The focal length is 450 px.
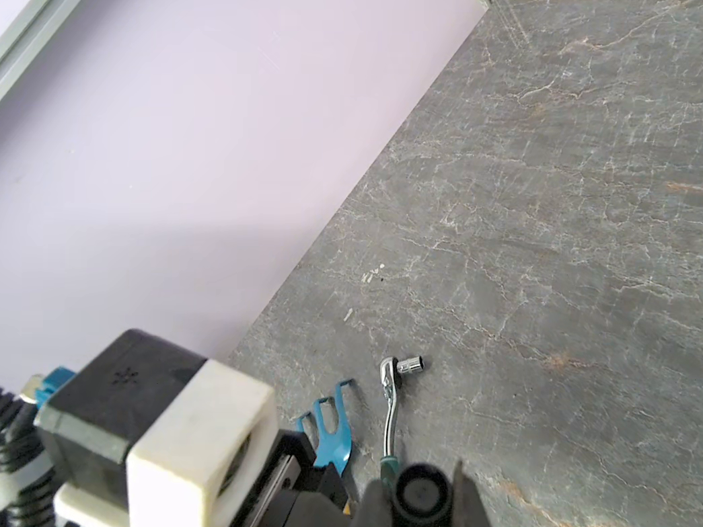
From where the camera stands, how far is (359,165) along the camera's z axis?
716 millimetres

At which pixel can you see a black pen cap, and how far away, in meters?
(417,499), 0.086 meters

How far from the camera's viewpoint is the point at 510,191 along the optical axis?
18.32 inches

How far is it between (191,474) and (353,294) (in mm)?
468

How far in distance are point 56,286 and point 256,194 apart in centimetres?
26.5

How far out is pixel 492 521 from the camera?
337 mm

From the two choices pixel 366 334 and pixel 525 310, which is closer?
pixel 525 310

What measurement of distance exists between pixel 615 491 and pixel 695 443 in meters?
0.059

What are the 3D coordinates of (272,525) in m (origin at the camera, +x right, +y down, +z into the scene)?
(-0.026, 0.086, 0.168)

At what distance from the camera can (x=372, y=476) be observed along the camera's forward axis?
435 mm

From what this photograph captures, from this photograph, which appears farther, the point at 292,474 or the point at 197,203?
the point at 197,203

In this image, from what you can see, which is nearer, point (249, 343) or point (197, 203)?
point (197, 203)

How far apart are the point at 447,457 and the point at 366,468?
0.302 feet

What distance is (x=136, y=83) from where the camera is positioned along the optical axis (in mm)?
568

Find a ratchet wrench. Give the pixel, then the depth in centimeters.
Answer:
(397, 398), 43.7 centimeters

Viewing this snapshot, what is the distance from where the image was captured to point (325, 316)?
0.593 metres

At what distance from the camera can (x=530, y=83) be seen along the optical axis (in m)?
0.519

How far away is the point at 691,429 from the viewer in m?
0.269

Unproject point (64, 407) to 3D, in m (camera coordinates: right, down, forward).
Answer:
(-0.065, 0.031, 0.116)
